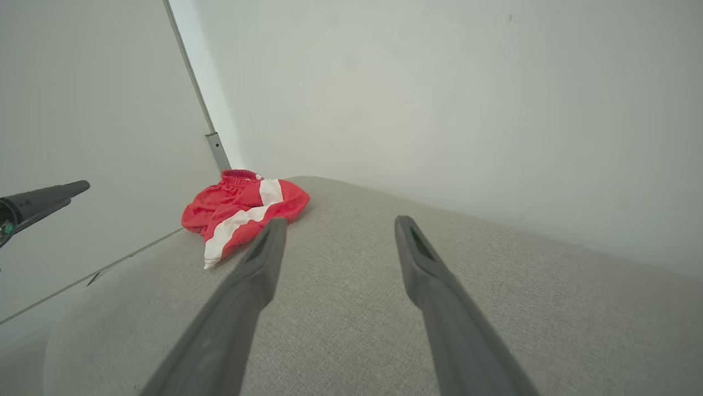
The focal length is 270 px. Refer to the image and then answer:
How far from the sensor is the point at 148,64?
0.859 metres

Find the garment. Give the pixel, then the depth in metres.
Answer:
(238, 211), 0.426 metres

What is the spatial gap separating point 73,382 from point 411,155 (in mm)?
606

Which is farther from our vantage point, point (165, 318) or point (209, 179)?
point (209, 179)

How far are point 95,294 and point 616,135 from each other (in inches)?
29.40

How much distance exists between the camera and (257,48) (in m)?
0.790

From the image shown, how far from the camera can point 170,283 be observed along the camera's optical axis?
0.339 m

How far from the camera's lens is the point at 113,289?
35.5 centimetres

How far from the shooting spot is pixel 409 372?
19.2 cm

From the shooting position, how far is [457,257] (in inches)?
11.67

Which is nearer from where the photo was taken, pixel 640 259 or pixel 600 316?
pixel 600 316

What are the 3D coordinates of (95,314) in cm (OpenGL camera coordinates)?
(-32.3, -14.6, -31.9)

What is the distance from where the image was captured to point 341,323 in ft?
0.784

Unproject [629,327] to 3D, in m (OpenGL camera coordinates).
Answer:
(0.223, -0.103, -0.198)

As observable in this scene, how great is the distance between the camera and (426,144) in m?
0.557

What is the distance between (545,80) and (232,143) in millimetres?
1056

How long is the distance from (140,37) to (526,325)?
1.162 metres

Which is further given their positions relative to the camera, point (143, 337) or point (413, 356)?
point (143, 337)
